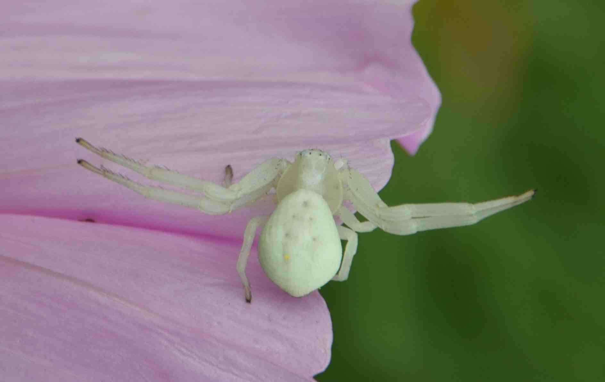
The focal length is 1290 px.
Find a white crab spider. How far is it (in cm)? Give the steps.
Location: (301, 214)
Endpoints: (79, 163), (526, 200)
Size in pixels = √((526 − 79)² + (200 − 163)²) = 449 px
Real size ≈ 2.3 cm
Distance from the camera = focal length × real size ÷ size in pixels = 1290 × 2.3 ÷ 449 = 6.6 cm
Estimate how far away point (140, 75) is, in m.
0.064
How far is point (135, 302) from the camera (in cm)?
6.3
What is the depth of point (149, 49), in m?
0.065
